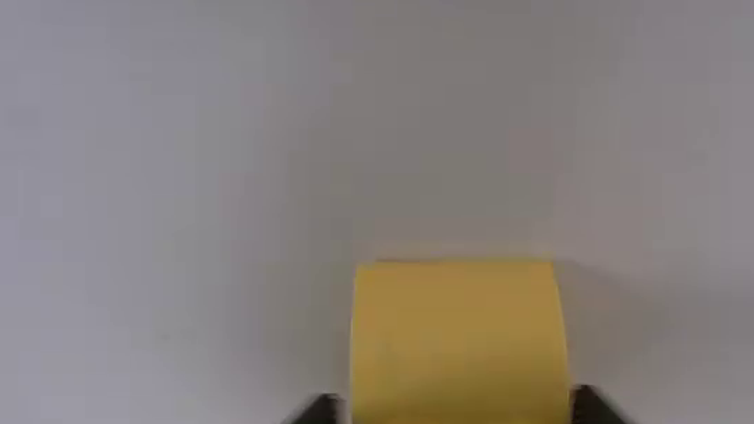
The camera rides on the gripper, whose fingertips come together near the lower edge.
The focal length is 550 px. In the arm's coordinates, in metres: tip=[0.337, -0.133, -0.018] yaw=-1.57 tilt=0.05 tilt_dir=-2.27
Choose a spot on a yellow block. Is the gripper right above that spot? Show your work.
Yellow block: pixel (459, 335)
Spot straight below the gripper: (456, 420)
Error right in the picture ≈ 0.001 m
Error up in the picture ≈ 0.024 m
Picture right, in the arm's axes = (cos(yaw), sin(yaw)) = (cos(-1.57), sin(-1.57)) = (0.001, -1.000)
Picture up, in the arm's axes = (-sin(yaw), cos(yaw)) = (1.000, 0.001)
Move = error right × picture right + error up × picture up = 0.001 × (0.001, -1.000) + 0.024 × (1.000, 0.001) = (0.024, -0.001) m
Goal = tip + move = (0.337, -0.133) + (0.024, -0.001) = (0.361, -0.134) m
Distance to move = √(0.024² + (-0.001)²) = 0.024 m
Lined up (within 0.02 m)? 0.024 ≥ 0.02, so no
